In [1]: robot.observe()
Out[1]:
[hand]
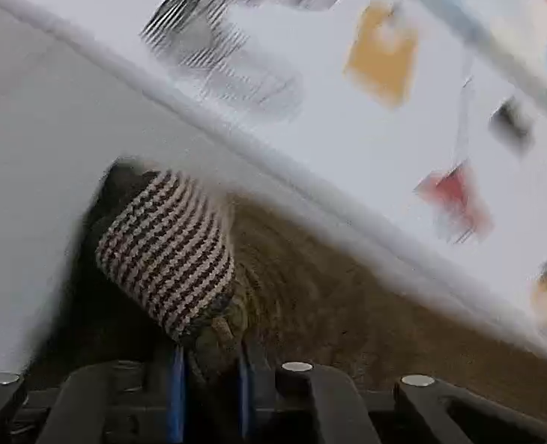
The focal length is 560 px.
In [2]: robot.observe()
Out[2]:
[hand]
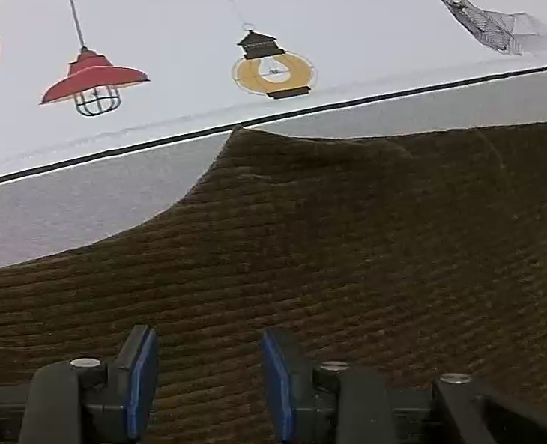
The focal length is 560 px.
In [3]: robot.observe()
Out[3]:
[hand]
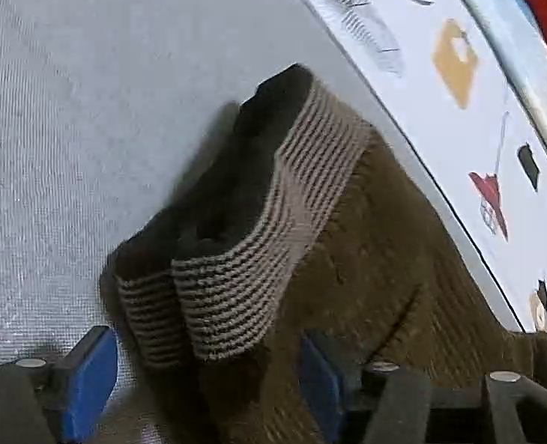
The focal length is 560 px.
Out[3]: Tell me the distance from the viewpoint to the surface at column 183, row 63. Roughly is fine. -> approximately 27 centimetres
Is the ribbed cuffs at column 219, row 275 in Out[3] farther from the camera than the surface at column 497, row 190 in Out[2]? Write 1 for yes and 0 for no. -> 0
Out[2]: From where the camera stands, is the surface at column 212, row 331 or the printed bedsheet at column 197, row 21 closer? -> the surface at column 212, row 331
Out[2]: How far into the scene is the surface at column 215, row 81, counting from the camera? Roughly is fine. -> approximately 41 centimetres
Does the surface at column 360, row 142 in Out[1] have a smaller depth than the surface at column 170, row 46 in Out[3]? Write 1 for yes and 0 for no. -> 0
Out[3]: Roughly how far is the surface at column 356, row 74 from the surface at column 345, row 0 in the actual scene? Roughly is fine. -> approximately 7 centimetres
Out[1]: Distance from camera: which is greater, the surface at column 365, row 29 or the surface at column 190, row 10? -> the surface at column 365, row 29
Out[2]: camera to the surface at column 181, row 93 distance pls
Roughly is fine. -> approximately 40 centimetres
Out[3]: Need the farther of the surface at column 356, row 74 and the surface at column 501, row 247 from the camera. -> the surface at column 501, row 247
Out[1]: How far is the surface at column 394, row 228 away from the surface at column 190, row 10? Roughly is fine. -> approximately 22 centimetres
